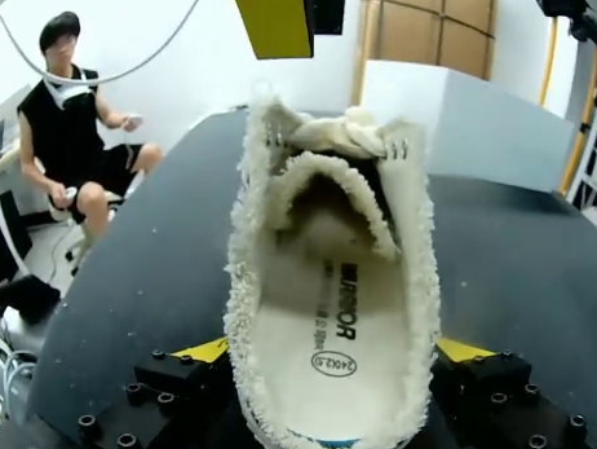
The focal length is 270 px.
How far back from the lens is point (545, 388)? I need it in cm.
Along the camera's viewing axis, point (545, 388) is 8.4 centimeters out.
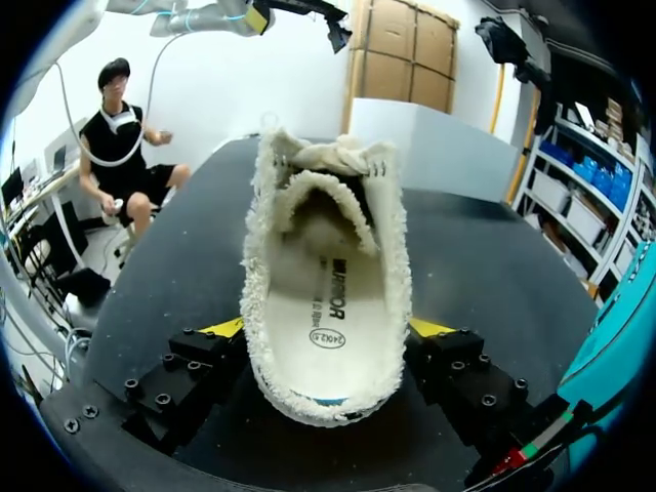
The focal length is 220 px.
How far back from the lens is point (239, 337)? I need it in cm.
Along the camera's viewing axis, point (239, 337) is 8.4 centimeters out.
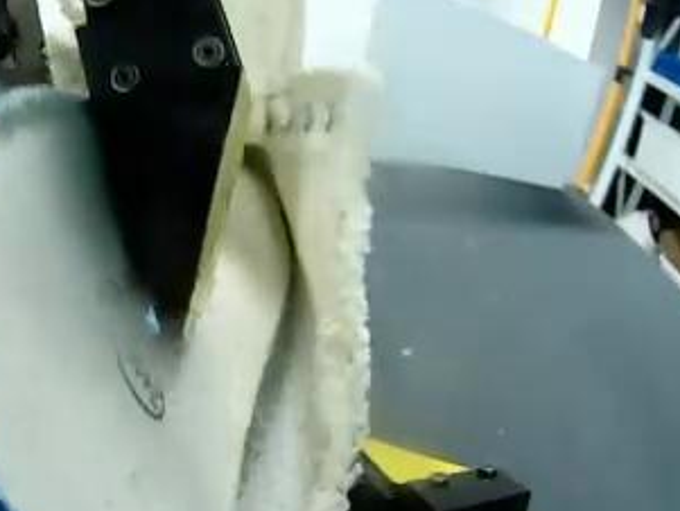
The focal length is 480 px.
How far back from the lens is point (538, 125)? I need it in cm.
Along the camera's viewing axis, point (538, 125) is 42.4 centimeters out.
